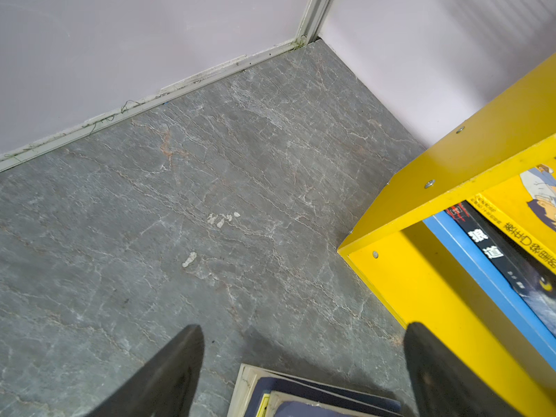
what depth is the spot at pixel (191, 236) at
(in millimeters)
Roughly 266 mm from the viewpoint.
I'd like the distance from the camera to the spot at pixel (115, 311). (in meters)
It's about 0.222 m away.
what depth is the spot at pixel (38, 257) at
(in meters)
Depth: 0.221 m.
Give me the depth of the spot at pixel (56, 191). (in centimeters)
Estimated at 24.4 cm.
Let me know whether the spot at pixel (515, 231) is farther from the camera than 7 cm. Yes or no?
yes
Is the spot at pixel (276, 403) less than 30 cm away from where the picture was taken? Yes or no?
yes
